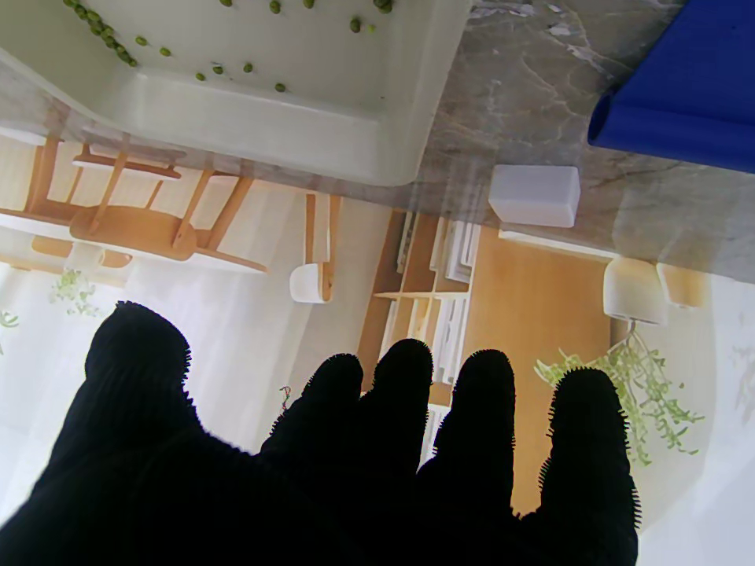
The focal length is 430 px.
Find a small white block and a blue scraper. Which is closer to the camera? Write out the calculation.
Small white block: pixel (535, 195), depth: about 31.1 cm
Blue scraper: pixel (734, 94), depth: about 17.8 cm
Compare the depths: 17.8 < 31.1
Closer: blue scraper
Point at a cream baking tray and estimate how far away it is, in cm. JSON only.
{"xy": [303, 133], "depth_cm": 29.0}
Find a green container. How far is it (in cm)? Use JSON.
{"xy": [266, 121], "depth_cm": 29.1}
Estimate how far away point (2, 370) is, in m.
0.486
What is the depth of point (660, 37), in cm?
16.5
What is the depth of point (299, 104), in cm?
28.3
